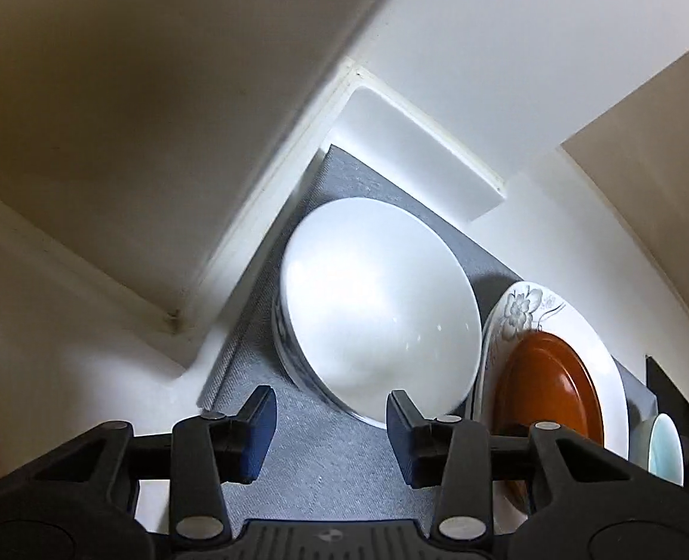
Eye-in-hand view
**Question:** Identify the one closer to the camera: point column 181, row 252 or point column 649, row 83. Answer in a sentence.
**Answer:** Point column 181, row 252 is closer to the camera.

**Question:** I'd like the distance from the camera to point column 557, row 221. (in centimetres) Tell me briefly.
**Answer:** Roughly 46.1 cm.

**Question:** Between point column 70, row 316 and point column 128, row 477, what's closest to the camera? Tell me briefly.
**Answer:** Should be point column 128, row 477.

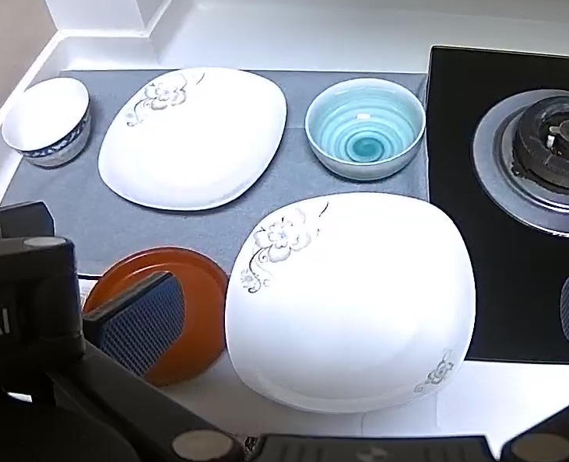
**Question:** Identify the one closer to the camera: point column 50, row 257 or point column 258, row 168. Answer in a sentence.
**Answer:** Point column 50, row 257 is closer to the camera.

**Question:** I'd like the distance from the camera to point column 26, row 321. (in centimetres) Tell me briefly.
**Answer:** Roughly 7.7 cm.

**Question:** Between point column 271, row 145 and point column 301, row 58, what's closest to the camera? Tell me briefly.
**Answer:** Should be point column 271, row 145.

